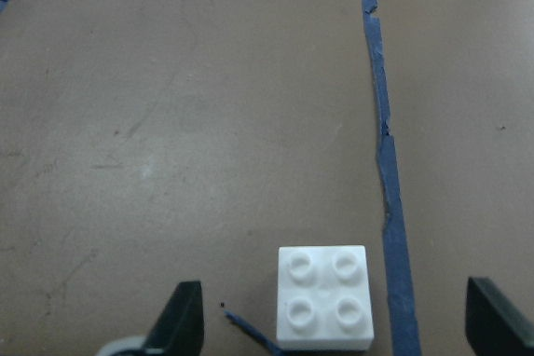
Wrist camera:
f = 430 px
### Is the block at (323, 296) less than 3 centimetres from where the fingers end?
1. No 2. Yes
2. Yes

